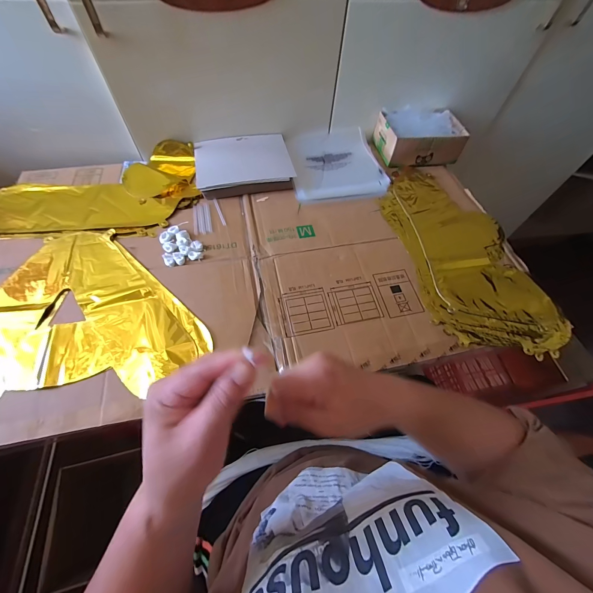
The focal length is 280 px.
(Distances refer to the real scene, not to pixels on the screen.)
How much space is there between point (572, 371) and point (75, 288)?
114.0 cm

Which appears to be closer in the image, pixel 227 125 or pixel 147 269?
pixel 147 269

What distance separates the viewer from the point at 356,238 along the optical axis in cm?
56.8

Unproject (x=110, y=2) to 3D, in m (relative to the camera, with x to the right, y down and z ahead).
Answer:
(-0.299, -0.472, 0.450)

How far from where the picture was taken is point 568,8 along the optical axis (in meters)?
0.595

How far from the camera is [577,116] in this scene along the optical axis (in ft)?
3.348

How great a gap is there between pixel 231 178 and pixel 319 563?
0.638 metres

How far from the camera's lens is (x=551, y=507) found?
21.5 centimetres

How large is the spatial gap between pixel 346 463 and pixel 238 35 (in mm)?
794

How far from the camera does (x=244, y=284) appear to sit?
502 mm

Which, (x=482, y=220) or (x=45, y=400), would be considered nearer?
(x=45, y=400)

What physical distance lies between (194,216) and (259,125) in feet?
0.986

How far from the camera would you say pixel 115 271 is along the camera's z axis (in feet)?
1.635

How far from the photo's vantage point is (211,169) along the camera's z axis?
0.619m

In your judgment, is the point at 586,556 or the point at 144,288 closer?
the point at 586,556

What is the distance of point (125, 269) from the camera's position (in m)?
0.501

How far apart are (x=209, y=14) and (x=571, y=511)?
0.814m

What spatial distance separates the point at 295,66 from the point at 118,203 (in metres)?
0.468

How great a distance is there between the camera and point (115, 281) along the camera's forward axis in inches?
19.17

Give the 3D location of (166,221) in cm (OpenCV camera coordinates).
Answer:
(-26.4, -15.3, 57.0)

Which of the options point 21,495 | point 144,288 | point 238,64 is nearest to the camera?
point 144,288

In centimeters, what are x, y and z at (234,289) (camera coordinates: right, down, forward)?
(-11.0, -1.3, 49.6)

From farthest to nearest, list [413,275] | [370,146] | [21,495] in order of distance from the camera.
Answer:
1. [21,495]
2. [370,146]
3. [413,275]
